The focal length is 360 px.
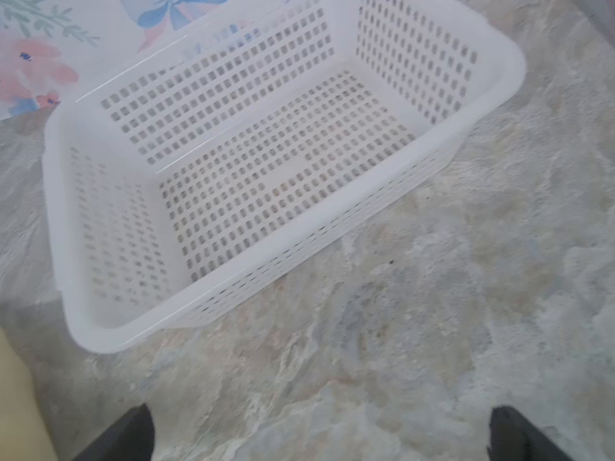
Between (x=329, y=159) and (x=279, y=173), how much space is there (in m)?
0.055

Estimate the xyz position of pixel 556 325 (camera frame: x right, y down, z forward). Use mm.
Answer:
(185, 65, 257)

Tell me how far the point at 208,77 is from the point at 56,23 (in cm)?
28.5

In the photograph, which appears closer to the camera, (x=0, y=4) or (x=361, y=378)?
(x=361, y=378)

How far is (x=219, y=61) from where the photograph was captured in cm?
38.9

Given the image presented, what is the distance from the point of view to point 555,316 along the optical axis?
260mm

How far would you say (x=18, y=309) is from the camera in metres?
0.392

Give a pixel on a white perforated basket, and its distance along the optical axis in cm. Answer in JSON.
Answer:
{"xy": [54, 212], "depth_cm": 28.6}

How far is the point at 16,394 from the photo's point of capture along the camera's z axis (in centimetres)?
29.6

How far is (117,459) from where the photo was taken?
87 mm

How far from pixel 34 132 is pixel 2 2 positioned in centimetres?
15.6

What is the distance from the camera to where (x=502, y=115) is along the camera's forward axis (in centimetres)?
35.2

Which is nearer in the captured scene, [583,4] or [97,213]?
[97,213]

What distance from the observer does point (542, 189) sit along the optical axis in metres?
0.307

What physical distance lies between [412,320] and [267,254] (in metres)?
0.135

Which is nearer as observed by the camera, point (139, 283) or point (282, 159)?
point (139, 283)

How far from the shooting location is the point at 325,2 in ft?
1.280

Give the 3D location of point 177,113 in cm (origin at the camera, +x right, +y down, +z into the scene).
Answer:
(-14.2, -12.0, 40.1)
